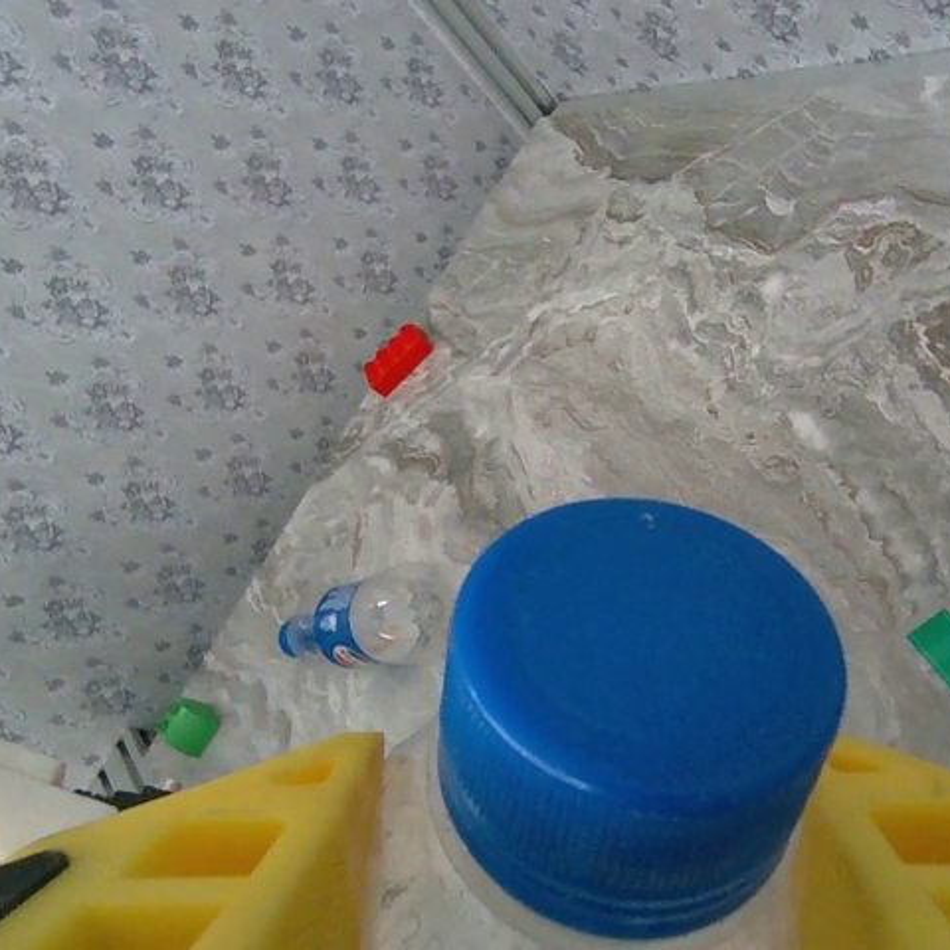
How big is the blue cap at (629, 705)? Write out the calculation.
Actual size: about 4.1 cm
Opposite edges: (539, 912), (712, 515)
Apparent size = sqrt((712 - 539)^2 + (912 - 515)^2) = 433 px
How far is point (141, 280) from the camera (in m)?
0.622
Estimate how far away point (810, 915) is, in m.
0.075
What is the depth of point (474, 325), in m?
0.665
